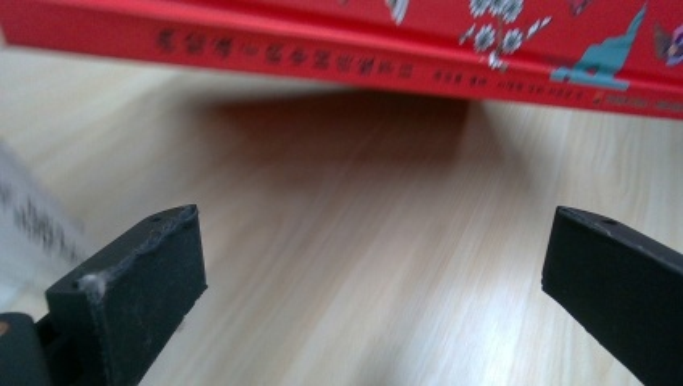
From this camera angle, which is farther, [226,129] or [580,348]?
[226,129]

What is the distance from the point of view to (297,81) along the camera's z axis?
27.0cm

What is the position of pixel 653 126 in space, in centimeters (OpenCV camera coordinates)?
(25.2, -5.4, 28.1)

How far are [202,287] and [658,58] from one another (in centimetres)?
20.0

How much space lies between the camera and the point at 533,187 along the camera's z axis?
8.81 inches

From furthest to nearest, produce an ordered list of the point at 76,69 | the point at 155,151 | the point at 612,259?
the point at 76,69 → the point at 155,151 → the point at 612,259

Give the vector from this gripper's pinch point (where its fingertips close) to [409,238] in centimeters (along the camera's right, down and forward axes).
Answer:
(2.7, 1.7, 7.6)

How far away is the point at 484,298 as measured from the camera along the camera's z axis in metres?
0.172

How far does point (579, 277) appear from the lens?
0.074 m

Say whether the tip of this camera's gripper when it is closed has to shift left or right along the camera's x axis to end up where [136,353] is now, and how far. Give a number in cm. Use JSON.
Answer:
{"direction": "left", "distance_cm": 4.4}

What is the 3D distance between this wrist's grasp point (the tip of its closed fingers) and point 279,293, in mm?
74

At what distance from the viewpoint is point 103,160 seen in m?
0.201

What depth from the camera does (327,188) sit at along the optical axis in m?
0.205

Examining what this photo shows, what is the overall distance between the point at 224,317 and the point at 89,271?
110mm

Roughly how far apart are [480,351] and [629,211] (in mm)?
147

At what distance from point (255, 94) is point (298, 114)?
39 millimetres

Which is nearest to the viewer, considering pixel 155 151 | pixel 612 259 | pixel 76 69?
pixel 612 259

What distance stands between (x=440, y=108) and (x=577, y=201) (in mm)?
112

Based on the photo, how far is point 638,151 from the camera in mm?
258

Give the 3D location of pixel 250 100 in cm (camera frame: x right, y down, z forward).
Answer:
(-6.5, -6.6, 24.9)

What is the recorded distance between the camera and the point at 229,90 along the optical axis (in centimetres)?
25.3

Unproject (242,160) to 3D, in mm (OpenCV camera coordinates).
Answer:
(-60, -20, 212)

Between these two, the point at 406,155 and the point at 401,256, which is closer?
the point at 401,256

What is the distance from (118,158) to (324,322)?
0.501 ft

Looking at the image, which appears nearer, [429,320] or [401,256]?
[429,320]

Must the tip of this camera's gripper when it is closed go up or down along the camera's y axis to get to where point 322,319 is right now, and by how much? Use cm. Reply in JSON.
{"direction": "down", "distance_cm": 4.9}

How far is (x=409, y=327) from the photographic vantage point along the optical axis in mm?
159
